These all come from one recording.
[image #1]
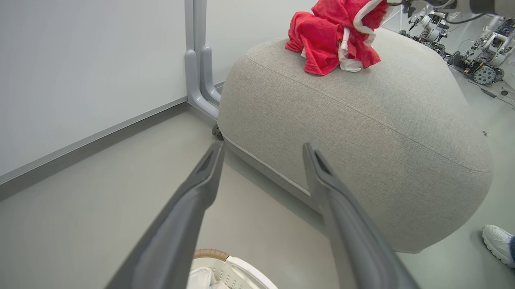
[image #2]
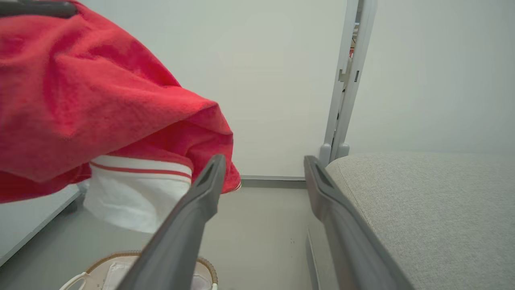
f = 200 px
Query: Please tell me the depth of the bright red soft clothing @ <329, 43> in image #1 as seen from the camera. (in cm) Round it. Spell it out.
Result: thirty-seven centimetres
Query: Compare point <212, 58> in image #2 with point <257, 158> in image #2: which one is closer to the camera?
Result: point <212, 58> in image #2
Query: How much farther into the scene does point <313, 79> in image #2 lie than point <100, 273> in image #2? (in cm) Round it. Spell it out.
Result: twenty-three centimetres
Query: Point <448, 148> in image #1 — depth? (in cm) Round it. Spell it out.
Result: thirty centimetres
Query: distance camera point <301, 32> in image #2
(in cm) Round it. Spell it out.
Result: fifty-nine centimetres
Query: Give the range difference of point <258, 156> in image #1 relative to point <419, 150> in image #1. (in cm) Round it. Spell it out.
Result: seventeen centimetres
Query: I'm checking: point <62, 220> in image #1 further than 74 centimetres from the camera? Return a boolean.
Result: false
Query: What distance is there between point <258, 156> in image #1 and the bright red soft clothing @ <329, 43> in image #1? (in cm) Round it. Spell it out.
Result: twenty-eight centimetres
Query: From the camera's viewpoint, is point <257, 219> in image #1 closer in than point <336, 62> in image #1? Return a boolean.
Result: false
